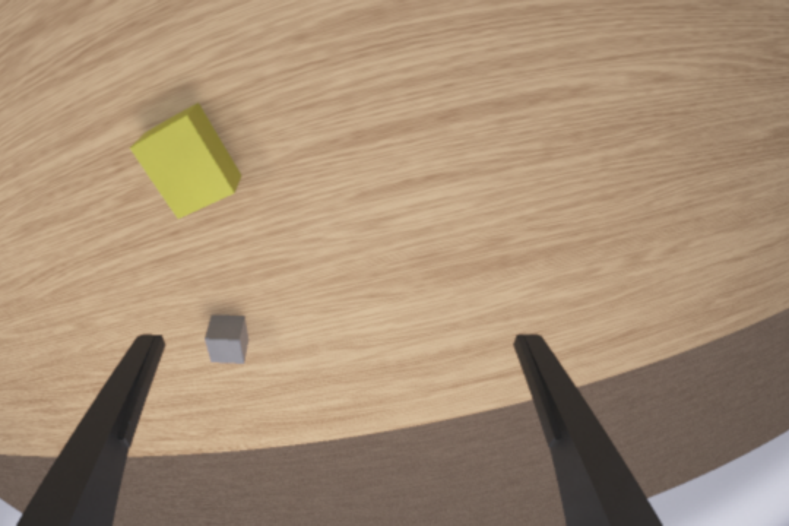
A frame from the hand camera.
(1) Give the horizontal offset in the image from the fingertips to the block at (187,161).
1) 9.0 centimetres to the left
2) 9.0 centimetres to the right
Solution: 1
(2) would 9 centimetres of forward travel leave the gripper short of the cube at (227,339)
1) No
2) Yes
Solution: 2
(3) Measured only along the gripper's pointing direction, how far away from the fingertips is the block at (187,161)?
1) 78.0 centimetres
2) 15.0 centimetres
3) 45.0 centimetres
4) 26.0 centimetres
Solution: 2
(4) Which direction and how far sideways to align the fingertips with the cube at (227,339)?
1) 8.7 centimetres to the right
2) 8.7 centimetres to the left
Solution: 2
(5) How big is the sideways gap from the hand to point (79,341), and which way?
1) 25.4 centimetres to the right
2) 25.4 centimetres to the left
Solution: 2
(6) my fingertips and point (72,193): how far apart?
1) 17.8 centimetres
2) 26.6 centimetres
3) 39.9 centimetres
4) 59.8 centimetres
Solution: 2
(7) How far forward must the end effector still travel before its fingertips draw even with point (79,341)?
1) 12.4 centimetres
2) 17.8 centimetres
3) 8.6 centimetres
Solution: 2
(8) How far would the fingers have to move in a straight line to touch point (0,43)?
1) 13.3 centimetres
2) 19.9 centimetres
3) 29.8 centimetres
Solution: 3
